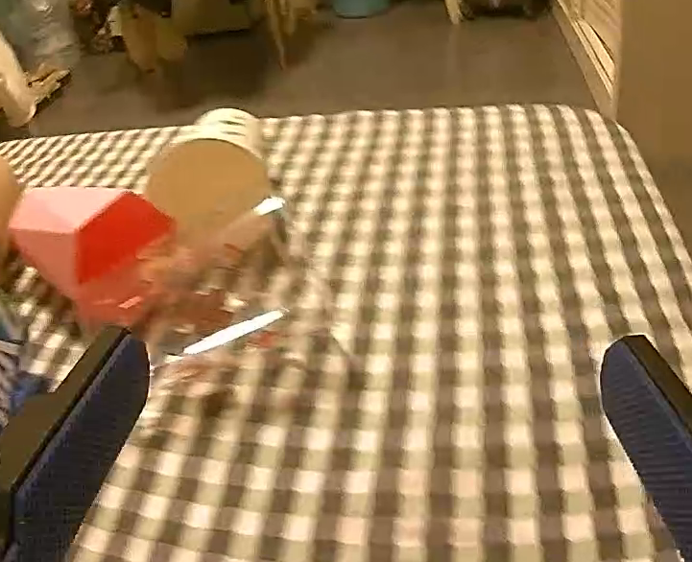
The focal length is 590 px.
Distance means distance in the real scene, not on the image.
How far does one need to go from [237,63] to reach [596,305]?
7.028 ft

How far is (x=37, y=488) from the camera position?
0.071 m

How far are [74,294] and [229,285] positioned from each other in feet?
0.301

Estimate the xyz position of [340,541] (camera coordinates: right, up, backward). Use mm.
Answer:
(-3, -91, -190)

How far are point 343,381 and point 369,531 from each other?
0.073 meters

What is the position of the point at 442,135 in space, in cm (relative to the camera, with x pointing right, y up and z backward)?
(6.7, 10.0, -39.8)

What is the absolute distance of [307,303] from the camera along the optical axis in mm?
286

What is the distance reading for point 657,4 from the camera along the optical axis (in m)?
0.988

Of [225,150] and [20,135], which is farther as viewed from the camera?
[20,135]

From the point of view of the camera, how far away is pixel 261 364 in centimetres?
26.2

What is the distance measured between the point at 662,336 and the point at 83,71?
8.998 feet

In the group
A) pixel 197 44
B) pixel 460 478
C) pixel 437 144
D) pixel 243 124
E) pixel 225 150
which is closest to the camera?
pixel 460 478

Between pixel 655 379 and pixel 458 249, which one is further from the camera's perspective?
pixel 458 249

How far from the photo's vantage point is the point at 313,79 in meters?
1.918

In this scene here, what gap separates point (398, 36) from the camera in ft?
6.992

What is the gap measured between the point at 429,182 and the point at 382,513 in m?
0.216

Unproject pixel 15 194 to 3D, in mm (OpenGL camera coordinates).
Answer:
(-221, 48, -348)

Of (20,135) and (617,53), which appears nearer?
(617,53)

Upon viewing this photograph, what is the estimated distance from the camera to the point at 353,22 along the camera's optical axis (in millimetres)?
2338

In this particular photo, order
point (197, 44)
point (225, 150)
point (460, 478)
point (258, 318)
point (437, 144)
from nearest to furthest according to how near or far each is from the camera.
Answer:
point (460, 478) → point (258, 318) → point (225, 150) → point (437, 144) → point (197, 44)

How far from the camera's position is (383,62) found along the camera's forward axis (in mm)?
1939

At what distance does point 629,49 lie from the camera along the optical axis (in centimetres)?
106.9

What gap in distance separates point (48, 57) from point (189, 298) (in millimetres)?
2746
